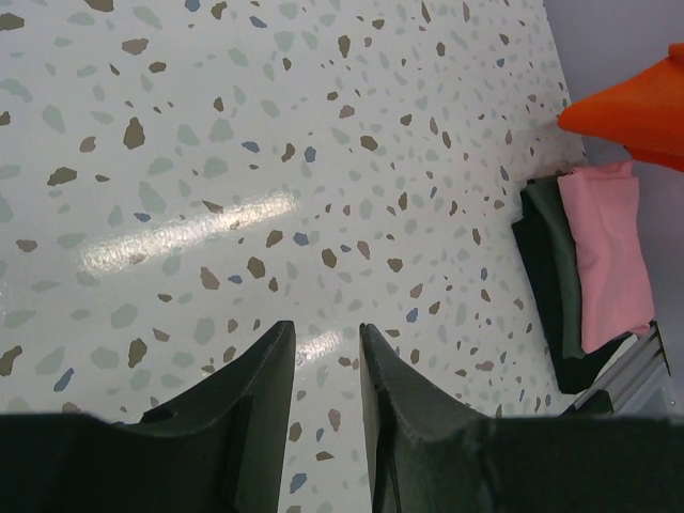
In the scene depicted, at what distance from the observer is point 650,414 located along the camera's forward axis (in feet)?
2.161

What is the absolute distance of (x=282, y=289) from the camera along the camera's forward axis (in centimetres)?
36.4

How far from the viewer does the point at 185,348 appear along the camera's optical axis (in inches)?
12.53

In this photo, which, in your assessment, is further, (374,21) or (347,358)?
(374,21)

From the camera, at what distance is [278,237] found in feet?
1.203

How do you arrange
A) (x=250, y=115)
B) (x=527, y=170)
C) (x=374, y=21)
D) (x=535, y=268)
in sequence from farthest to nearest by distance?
(x=527, y=170), (x=535, y=268), (x=374, y=21), (x=250, y=115)

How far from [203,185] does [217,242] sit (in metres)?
0.047

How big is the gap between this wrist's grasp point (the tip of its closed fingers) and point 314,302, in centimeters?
23.2

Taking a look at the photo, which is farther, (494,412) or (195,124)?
(494,412)

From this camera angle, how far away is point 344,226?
0.403 meters

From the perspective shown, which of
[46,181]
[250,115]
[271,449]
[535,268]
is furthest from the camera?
[535,268]

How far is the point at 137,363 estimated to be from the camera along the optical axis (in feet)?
0.985

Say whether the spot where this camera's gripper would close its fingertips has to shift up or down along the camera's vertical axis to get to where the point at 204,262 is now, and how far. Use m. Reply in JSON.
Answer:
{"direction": "up", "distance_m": 0.022}

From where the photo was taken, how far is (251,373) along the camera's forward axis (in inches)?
3.69

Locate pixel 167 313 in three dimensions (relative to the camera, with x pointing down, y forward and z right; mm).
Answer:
(41, 314, -138)

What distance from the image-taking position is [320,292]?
38.3 centimetres

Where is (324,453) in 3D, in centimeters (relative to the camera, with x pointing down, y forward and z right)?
(17.3, 37.0, -2.2)

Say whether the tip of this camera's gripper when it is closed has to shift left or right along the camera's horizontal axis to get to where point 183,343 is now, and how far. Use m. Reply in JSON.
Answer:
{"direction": "left", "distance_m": 0.119}

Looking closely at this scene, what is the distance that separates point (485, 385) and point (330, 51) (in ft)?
1.318

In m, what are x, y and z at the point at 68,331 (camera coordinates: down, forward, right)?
(0.049, 0.281, -0.191)

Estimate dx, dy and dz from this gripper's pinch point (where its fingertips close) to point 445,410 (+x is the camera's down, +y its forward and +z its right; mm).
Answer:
(2, -76, 25)

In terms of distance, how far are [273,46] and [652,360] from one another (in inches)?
29.23

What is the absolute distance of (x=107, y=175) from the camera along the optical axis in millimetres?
302

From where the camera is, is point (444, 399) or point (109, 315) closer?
point (444, 399)

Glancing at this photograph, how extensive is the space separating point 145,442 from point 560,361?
1.931 ft

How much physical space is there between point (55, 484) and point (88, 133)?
1.090 feet

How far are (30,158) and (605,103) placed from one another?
0.545 metres
